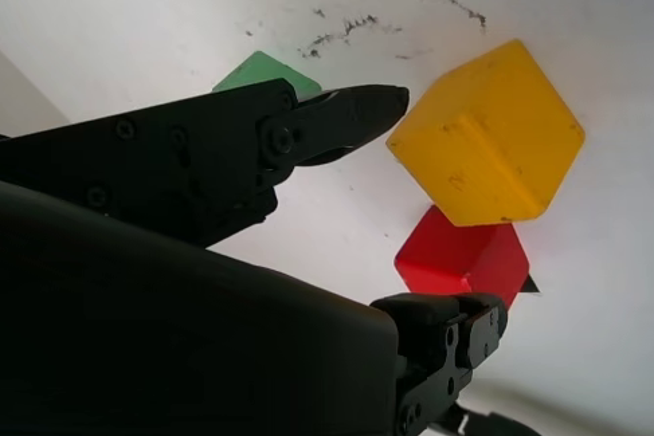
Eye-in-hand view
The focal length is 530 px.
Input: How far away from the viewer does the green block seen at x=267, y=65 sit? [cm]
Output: 29.9 cm
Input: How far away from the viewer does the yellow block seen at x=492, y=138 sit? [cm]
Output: 17.2 cm
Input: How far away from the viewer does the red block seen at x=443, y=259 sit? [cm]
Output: 26.3 cm
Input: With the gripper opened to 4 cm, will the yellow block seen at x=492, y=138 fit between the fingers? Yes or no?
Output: no
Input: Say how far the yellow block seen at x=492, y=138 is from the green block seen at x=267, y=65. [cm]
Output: 16.6 cm
